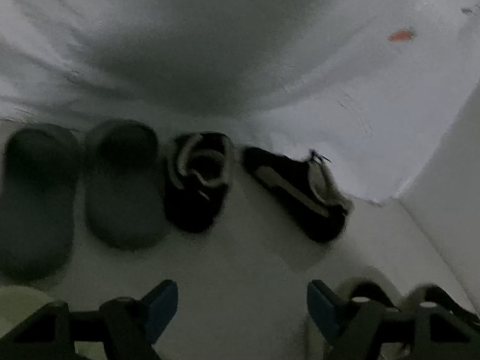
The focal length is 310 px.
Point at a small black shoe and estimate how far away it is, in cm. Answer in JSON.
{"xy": [304, 185], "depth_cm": 46.5}
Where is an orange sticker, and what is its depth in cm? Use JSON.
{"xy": [403, 35], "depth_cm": 48.9}
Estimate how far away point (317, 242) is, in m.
0.48
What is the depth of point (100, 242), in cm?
32.0
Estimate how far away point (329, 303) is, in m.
0.11
